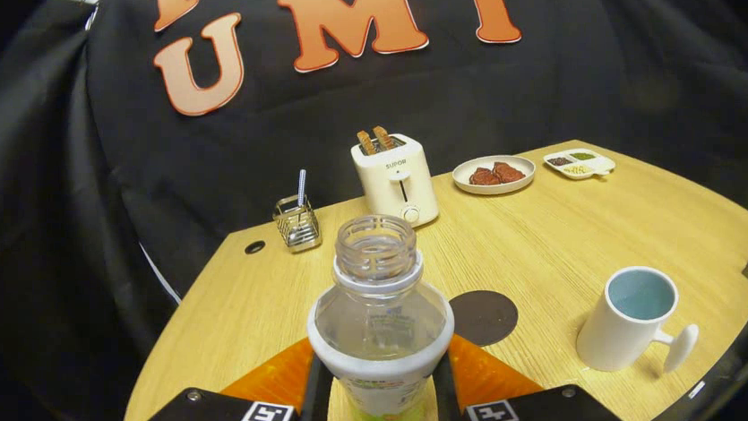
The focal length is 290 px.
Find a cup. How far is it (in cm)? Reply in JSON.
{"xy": [605, 339], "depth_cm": 19.5}
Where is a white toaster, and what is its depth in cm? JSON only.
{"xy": [394, 173], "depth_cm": 48.8}
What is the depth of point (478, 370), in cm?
9.9
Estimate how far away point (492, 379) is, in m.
0.091
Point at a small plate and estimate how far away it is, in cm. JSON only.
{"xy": [481, 162], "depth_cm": 71.4}
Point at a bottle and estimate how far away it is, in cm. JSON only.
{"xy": [382, 321], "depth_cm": 10.1}
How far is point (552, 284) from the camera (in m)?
0.344
